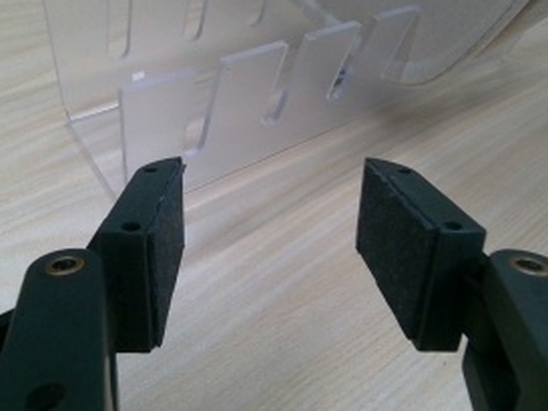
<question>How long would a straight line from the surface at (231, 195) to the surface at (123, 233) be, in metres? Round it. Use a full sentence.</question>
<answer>The estimated distance from the surface at (123, 233) to the surface at (231, 195) is 0.12 m.</answer>
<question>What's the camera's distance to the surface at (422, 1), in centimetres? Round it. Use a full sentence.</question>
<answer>From the lens, the surface at (422, 1) is about 19 cm away.</answer>
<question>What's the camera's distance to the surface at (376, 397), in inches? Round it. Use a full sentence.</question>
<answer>The distance from the camera to the surface at (376, 397) is 6 in.</answer>
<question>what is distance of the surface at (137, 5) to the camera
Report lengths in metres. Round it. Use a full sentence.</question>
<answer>The surface at (137, 5) sits 0.18 m from the camera.</answer>
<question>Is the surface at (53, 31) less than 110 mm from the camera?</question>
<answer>No</answer>
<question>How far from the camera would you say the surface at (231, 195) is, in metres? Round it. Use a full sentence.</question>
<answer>The distance between the lens and the surface at (231, 195) is 0.20 m.</answer>
